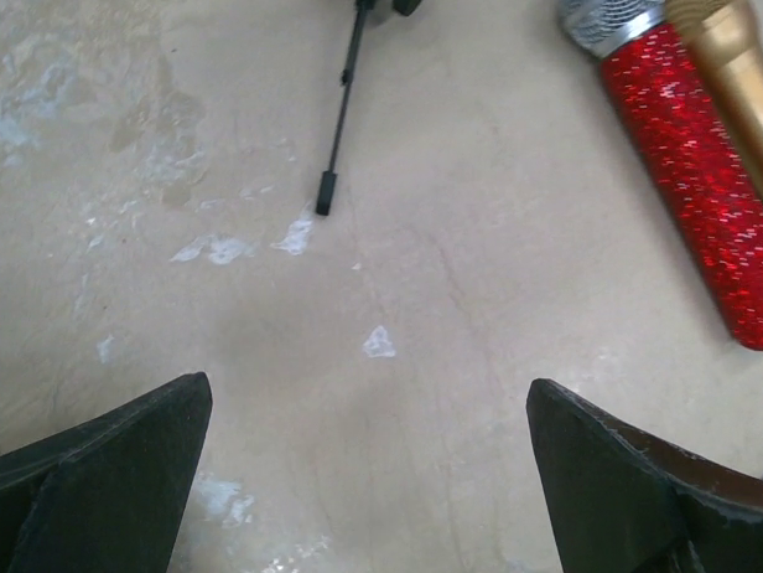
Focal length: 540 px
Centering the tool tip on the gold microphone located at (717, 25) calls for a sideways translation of 176mm to the right.
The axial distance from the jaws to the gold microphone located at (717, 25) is 211mm.
